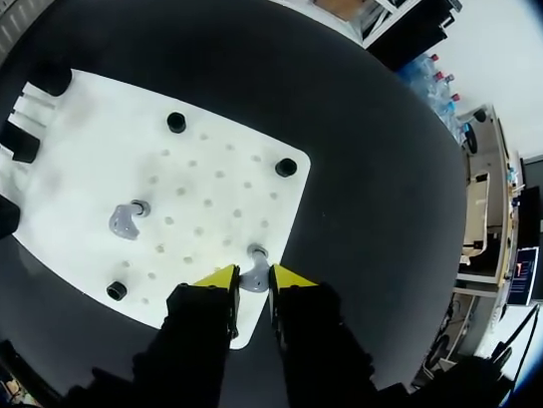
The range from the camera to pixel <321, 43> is 18 cm.
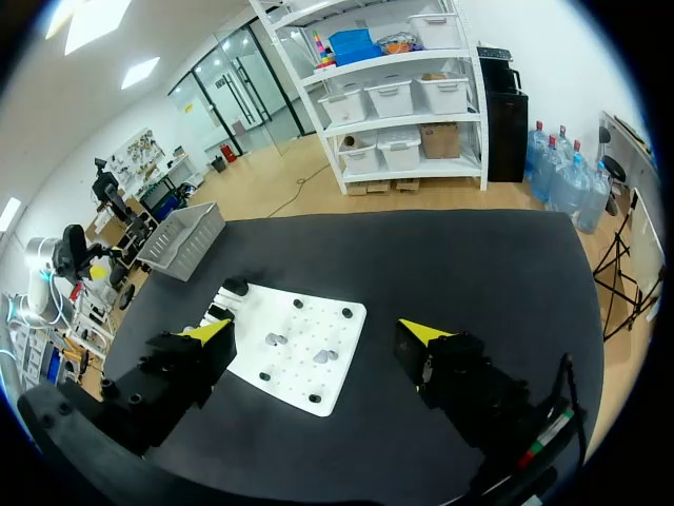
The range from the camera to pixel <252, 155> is 382 cm.
